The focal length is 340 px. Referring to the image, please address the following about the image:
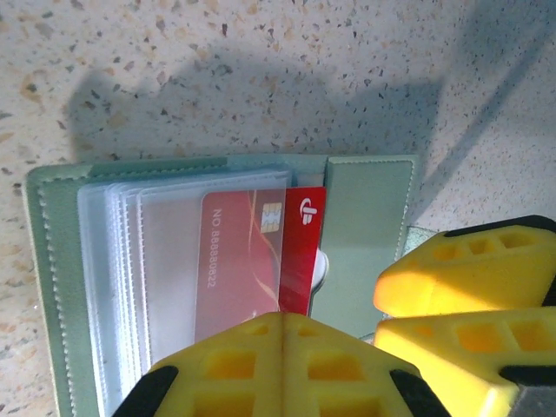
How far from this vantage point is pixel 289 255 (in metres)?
0.133

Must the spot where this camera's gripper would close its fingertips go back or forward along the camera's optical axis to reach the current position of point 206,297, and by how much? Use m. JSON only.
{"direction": "forward", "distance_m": 0.022}

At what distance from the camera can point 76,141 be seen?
0.091 metres

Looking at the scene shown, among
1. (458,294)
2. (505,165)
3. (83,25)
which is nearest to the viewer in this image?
(83,25)

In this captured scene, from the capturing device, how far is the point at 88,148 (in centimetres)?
9.3

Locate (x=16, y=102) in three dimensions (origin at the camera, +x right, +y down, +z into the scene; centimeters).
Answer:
(-6.3, -2.6, 8.1)

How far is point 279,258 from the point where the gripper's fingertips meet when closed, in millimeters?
40

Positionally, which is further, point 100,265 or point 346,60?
point 346,60

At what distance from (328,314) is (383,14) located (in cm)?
14.2

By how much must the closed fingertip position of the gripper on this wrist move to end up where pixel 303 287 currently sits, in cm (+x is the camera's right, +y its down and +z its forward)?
(0.9, -0.1, 4.8)

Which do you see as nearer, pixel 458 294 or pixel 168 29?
pixel 168 29

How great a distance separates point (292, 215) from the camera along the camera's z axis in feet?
0.421

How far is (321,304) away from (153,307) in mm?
87

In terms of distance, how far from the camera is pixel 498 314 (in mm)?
92

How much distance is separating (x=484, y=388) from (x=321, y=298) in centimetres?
9.1

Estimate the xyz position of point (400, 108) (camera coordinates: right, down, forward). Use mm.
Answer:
(62, -50, 169)

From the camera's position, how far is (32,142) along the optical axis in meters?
0.085

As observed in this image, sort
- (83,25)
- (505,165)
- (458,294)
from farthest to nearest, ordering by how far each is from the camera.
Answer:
(505,165) > (458,294) > (83,25)

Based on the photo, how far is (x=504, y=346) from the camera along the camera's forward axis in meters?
0.084

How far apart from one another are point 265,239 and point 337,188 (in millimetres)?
47

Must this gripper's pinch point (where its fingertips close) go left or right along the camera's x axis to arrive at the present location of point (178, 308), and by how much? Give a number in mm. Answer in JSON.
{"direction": "left", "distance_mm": 34}

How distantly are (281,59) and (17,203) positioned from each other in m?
0.093

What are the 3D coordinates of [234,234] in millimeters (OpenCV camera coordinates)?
(-15, 9, 114)

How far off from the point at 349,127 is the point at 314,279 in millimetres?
71

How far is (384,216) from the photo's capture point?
0.181 meters

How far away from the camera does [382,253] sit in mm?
189
